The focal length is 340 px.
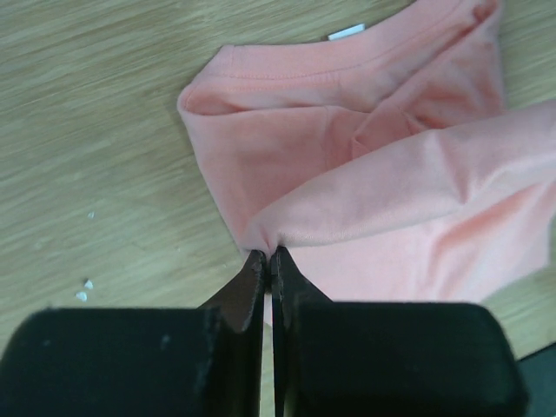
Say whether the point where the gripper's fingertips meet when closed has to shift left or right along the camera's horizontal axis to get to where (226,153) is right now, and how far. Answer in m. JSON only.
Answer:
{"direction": "left", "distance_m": 0.031}

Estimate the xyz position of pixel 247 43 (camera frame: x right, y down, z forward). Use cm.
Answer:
(-2.0, -10.4, 21.2)

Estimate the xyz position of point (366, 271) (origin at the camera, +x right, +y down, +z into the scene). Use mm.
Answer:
(65, 46, 255)

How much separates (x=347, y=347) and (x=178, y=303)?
0.245m

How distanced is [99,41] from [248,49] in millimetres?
87

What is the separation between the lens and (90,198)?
22.0 centimetres

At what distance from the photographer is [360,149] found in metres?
0.234

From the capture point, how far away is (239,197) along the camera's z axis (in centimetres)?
23.6

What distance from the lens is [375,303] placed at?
0.035 m

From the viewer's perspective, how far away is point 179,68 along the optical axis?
0.682ft

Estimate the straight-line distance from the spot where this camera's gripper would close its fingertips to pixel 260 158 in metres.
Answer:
0.098

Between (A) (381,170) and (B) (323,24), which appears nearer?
(A) (381,170)

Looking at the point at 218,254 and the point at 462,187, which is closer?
the point at 462,187

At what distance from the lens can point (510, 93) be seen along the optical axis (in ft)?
0.858

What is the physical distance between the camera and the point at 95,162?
21.4 centimetres

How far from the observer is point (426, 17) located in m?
0.229

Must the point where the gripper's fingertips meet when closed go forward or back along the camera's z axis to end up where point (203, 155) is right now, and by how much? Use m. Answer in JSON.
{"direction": "forward", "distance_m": 0.074}

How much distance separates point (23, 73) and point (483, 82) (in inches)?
11.67

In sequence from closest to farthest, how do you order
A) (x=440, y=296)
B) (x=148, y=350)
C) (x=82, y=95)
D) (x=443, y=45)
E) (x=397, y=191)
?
1. (x=148, y=350)
2. (x=397, y=191)
3. (x=82, y=95)
4. (x=443, y=45)
5. (x=440, y=296)

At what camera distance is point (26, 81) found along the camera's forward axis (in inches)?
7.61

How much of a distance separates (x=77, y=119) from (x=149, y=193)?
0.061 metres

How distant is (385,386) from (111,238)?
23.6 cm

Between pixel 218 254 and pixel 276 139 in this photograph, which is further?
pixel 218 254

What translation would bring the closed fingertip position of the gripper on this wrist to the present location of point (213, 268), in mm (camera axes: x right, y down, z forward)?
(-45, 24, 104)

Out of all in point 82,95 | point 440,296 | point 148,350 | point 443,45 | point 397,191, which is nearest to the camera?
point 148,350

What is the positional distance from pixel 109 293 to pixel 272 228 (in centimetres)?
16.3

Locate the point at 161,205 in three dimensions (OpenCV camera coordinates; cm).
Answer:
(-8.0, -0.3, 23.1)
